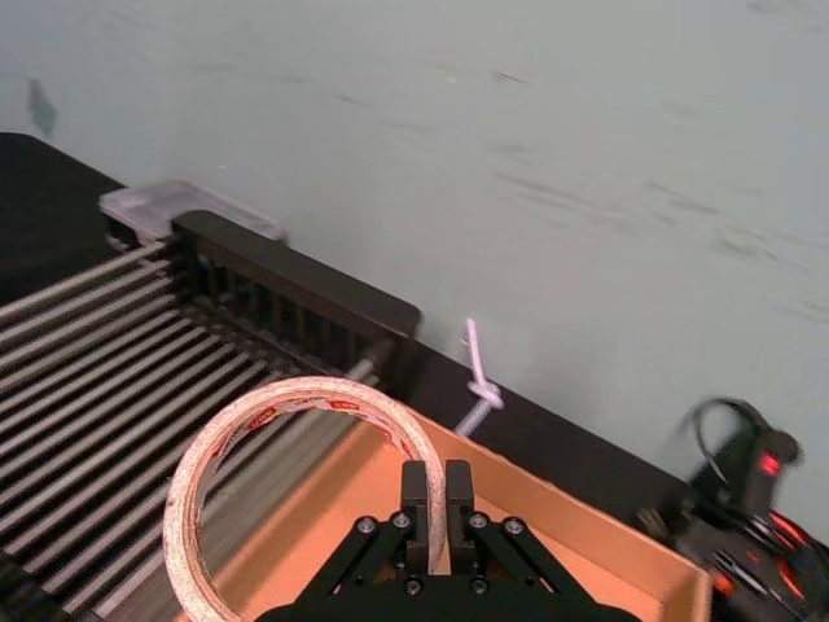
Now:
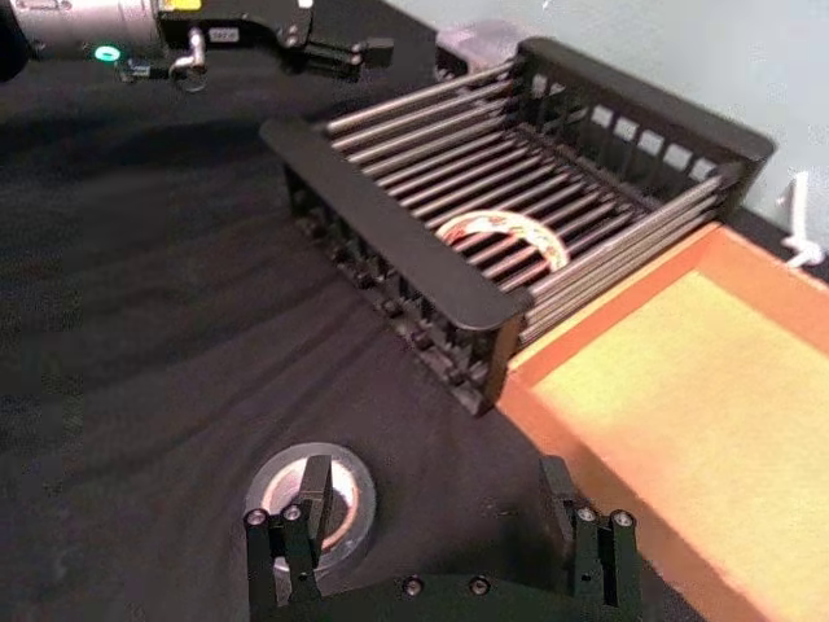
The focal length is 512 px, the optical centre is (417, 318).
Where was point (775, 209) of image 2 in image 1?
[460, 351]
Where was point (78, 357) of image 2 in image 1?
out of view
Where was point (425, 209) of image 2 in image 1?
[59, 434]
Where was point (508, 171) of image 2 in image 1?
[180, 359]
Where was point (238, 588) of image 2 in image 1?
out of view
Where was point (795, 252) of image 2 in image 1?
[480, 398]
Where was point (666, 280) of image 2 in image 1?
[350, 470]
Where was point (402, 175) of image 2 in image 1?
[34, 389]
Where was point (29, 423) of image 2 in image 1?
out of view
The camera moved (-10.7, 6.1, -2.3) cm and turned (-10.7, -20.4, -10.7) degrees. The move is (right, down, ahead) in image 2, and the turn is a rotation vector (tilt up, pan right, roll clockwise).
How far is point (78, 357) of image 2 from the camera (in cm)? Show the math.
Match in image 1: out of view, so can't triangulate
Estimated depth ≈ 31.2 cm
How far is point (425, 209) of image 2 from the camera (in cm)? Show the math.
Match in image 1: (59, 434)
Lens distortion: small
Corrected for the turn = (59, 434) rotated by (10.7, 20.4, 10.7) degrees = (282, 284)
Disparity in x = 282 − 425 = -143 px
Pixels from centre = 282 − 417 = -135 px
Depth = (focal length × move right − pixels from centre × move ahead) / disparity = (512 × (-10.7) − (-135) × (-2.3)) / (-143) = (-5478.4 − 310.5) / (-143) = -5788.9 / (-143) = 40.5 cm
